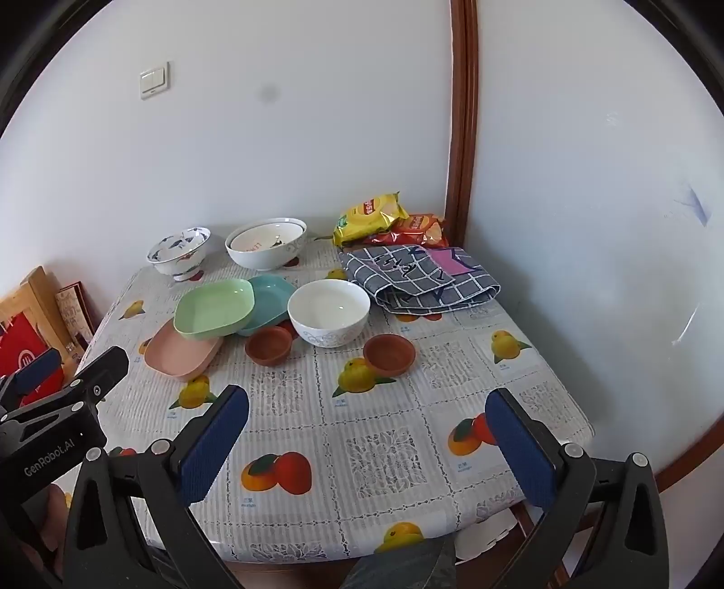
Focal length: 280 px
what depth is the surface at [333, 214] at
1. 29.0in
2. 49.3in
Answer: 1. 29.0in
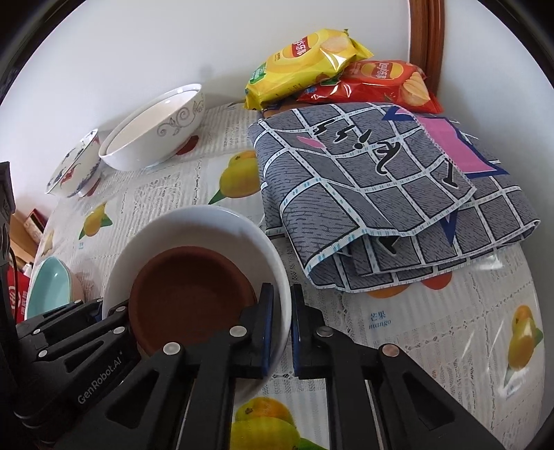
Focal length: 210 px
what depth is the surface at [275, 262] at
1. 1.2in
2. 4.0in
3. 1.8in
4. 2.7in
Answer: 2. 4.0in
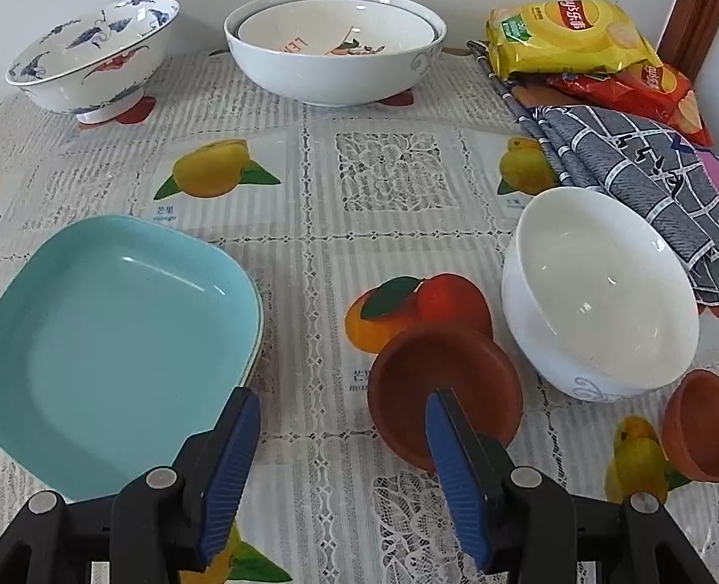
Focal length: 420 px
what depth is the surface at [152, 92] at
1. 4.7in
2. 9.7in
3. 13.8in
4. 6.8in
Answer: 3. 13.8in
